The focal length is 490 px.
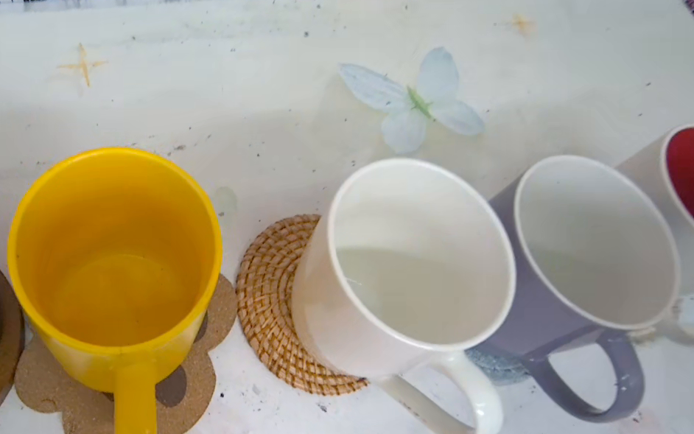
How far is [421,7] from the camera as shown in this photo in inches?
18.43

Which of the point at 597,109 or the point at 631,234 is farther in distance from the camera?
the point at 597,109

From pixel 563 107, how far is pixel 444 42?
109mm

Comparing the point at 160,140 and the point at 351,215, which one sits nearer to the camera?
the point at 351,215

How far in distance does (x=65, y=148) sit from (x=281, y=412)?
0.671ft

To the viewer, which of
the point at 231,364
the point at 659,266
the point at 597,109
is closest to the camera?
the point at 231,364

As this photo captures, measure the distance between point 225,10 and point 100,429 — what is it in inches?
11.88

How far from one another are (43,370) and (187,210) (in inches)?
4.65

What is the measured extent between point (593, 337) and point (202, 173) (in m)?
0.232

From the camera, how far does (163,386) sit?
9.66 inches

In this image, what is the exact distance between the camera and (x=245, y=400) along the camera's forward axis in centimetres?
26.7

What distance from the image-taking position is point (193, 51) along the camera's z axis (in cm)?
36.1

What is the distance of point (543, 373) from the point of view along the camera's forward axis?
309 millimetres

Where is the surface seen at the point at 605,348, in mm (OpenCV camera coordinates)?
(118, 60, 272)

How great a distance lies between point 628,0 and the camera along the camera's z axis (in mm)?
571

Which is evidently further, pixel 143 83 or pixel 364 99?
pixel 364 99

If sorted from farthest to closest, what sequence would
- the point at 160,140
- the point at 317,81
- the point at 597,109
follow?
the point at 597,109
the point at 317,81
the point at 160,140

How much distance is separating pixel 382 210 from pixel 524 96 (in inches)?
9.77

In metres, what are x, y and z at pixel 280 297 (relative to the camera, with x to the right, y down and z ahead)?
(-0.042, 0.045, 0.297)

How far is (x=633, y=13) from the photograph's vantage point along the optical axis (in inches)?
22.17

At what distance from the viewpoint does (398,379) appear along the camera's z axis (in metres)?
0.259

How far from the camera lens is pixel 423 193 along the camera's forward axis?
0.253 meters

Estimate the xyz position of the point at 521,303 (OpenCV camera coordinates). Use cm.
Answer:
(8.1, 4.1, 27.2)
